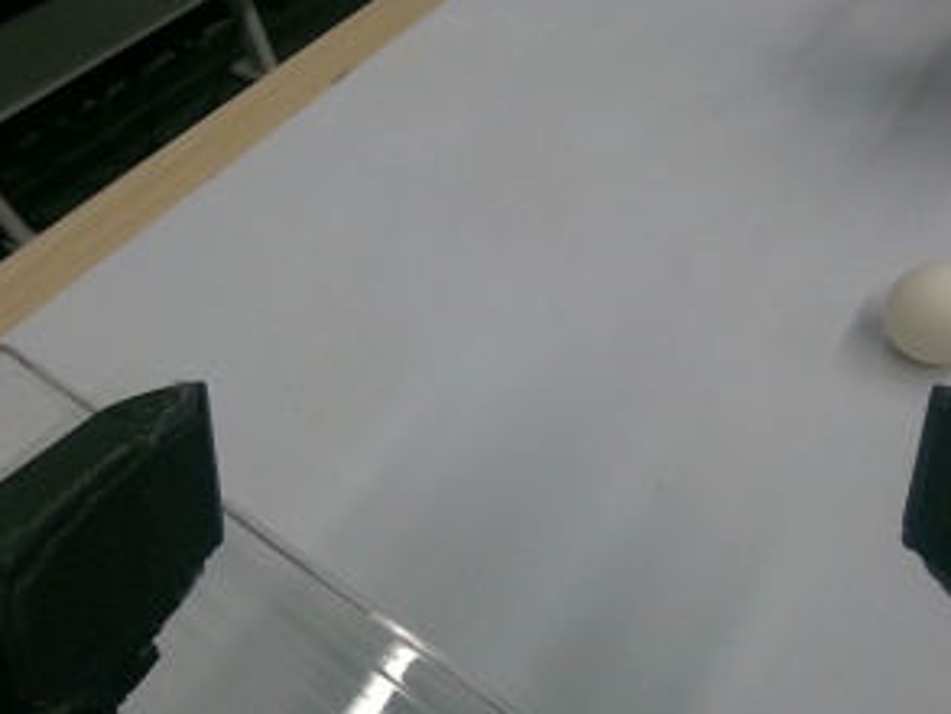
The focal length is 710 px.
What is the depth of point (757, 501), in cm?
26.3
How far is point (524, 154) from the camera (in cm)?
42.0
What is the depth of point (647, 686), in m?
0.228
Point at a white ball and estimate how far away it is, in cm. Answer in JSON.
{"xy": [942, 300], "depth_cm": 26.3}
